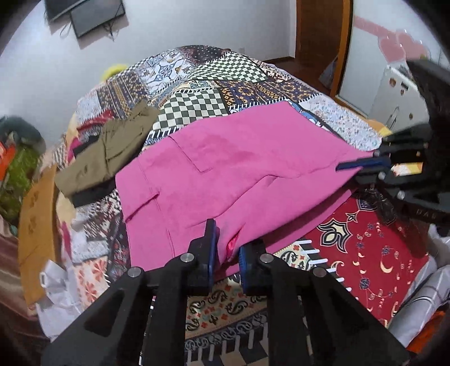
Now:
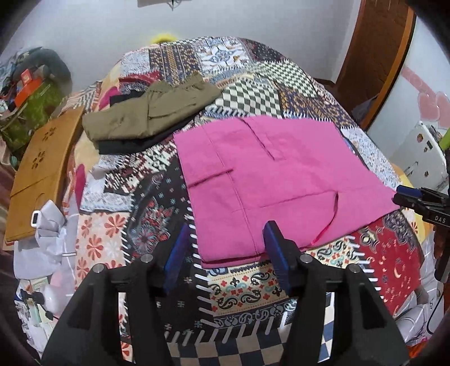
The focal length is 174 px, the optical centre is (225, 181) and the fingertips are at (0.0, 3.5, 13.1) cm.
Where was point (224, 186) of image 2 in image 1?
[152, 214]
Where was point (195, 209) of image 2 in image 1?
[131, 244]
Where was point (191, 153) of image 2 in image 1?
[128, 187]
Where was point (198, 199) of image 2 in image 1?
[133, 233]
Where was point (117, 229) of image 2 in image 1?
[101, 273]
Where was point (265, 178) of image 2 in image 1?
[191, 194]
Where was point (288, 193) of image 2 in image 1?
[215, 205]
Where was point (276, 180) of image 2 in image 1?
[202, 193]
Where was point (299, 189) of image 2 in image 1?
[226, 197]
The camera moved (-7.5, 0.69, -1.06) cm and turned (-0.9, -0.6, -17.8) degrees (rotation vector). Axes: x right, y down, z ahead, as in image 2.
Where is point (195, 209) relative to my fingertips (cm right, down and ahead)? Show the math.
Match in image 1: (131, 244)
Lens distortion: too large to triangulate
Estimated depth: about 15.7 cm
Right of the camera = (x - centre x) * depth / focal length = (195 - 225) * 15.7 / 174 = -2.7 cm
Down from the camera = (y - centre y) * depth / focal length = (209 - 181) * 15.7 / 174 = 2.5 cm
Offset = (right, down, depth) - fingertips = (-2.7, 2.5, 15.7) - (0.0, 3.5, 13.1) = (-2.7, -1.0, 2.6) cm
Between the fingers? no
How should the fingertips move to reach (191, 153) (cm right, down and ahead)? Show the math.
Match in image 1: (128, 187)
Lens distortion: too large to triangulate
Estimated depth: about 19.9 cm
Right of the camera = (x - centre x) * depth / focal length = (191 - 225) * 19.9 / 174 = -3.9 cm
Down from the camera = (y - centre y) * depth / focal length = (153 - 181) * 19.9 / 174 = -3.2 cm
Offset = (right, down, depth) - fingertips = (-3.9, -3.2, 19.9) - (0.0, 3.5, 13.1) = (-3.9, -6.7, 6.8) cm
Between the fingers? no
